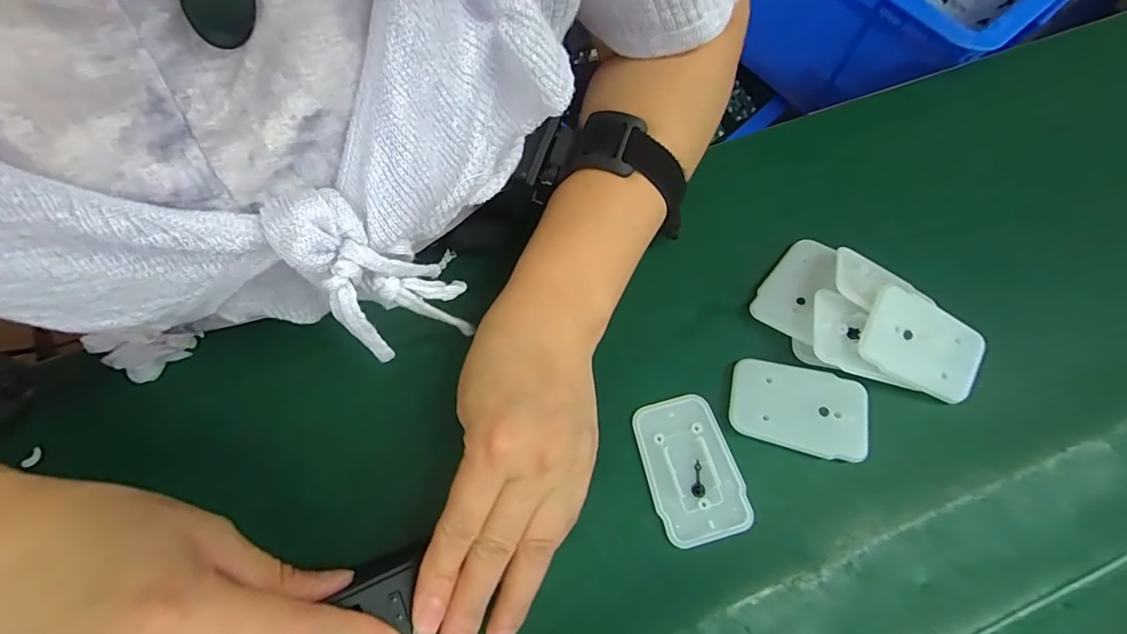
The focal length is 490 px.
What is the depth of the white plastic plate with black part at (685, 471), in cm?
24.7
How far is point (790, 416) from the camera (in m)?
0.247
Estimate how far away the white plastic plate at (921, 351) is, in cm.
25.2
